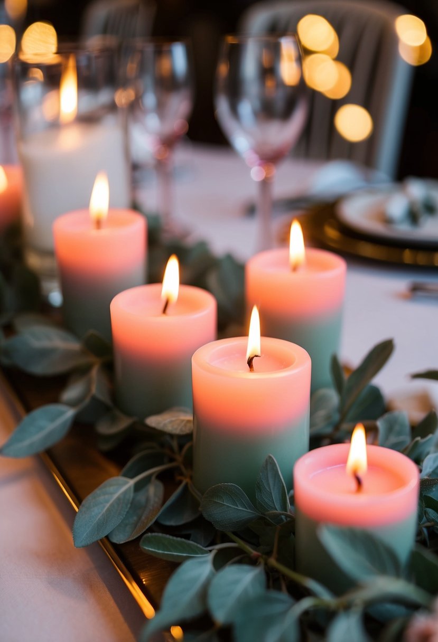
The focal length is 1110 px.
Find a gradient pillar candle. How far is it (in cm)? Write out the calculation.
Pixel: (249, 411)
Edge pixels: (228, 481), (269, 338)
Span in the image = √((269 - 228)² + (481 - 338)²) = 149 px
Actual span ≈ 8.9 cm
Distance = focal length × actual span / span in the image = 1110 × 8.9 / 149 = 66.3 cm
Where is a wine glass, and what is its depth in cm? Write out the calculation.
Pixel: (261, 107)
Edge pixels: (259, 36), (265, 247)
Span in the image = √((265 - 259)² + (247 - 36)²) = 211 px
Actual span ≈ 20.0 cm
Distance = focal length × actual span / span in the image = 1110 × 20.0 / 211 = 105.2 cm
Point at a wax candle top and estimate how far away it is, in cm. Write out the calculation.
Pixel: (341, 486)
Edge pixels: (295, 484), (417, 487)
Span in the image = √((417 - 295)² + (487 - 484)²) = 122 px
Actual span ≈ 6.6 cm
Distance = focal length × actual span / span in the image = 1110 × 6.6 / 122 = 60.0 cm
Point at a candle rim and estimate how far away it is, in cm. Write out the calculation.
Pixel: (342, 460)
Edge pixels: (294, 472), (418, 477)
Span in the image = √((418 - 294)² + (477 - 472)²) = 124 px
Actual span ≈ 6.8 cm
Distance = focal length × actual span / span in the image = 1110 × 6.8 / 124 = 60.9 cm
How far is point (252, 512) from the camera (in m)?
0.636
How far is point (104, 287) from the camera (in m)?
0.843
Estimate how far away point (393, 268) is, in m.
1.069
